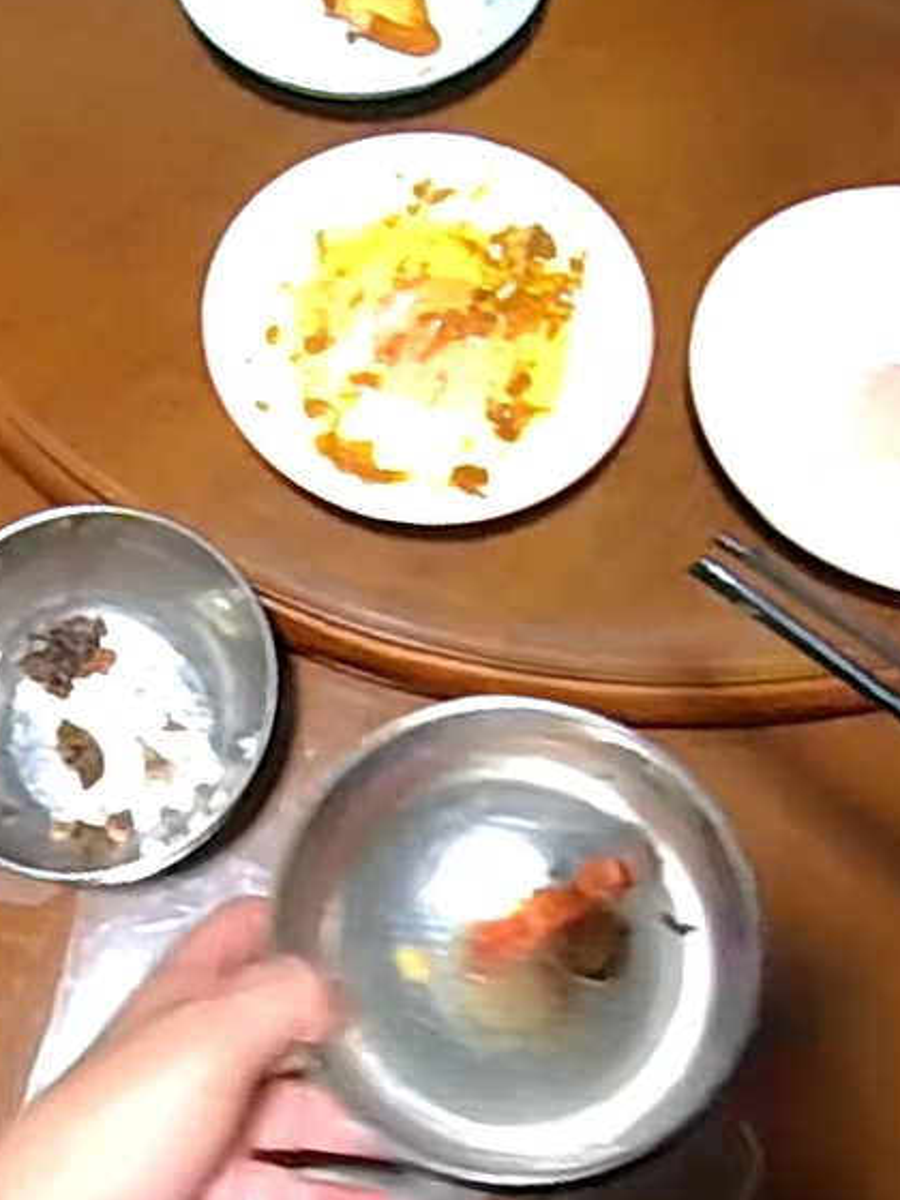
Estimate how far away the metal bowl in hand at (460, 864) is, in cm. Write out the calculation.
Opposite edges: (519, 696), (519, 1190)
Actual span ~ 13.8 cm
Span in the image = 1190 - 696 = 494 px
Focal length ~ 1370 px
Distance = focal length * actual span / span in the image = 1370 * 13.8 / 494 = 38.3 cm
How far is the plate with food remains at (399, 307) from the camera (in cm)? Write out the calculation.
Opposite edges: (201, 329), (654, 329)
Actual span ~ 19.0 cm
Span in the image = 654 - 201 = 453 px
Distance = focal length * actual span / span in the image = 1370 * 19.0 / 453 = 57.5 cm
